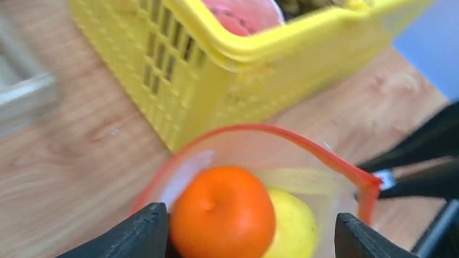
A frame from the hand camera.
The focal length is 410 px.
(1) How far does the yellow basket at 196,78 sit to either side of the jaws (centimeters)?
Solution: left: 4.9 centimeters
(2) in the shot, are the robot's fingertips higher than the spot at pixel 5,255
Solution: yes
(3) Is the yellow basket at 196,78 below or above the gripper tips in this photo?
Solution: above
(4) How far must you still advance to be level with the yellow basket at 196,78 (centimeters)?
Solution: 19.2 centimeters
